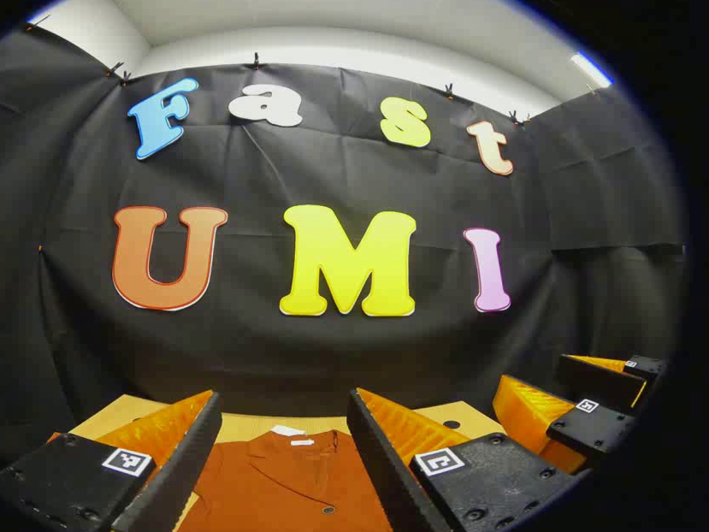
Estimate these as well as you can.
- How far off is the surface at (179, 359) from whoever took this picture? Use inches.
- The depth is 21.7 in.
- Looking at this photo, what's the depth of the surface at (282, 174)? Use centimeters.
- I'd estimate 67.5 cm.
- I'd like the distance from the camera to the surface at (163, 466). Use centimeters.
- Roughly 4.8 cm from the viewpoint.
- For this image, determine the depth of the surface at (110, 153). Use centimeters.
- Its depth is about 51.7 cm.
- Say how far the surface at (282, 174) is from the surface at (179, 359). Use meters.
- 0.621 m or so.
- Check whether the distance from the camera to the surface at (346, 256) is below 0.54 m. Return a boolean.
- false
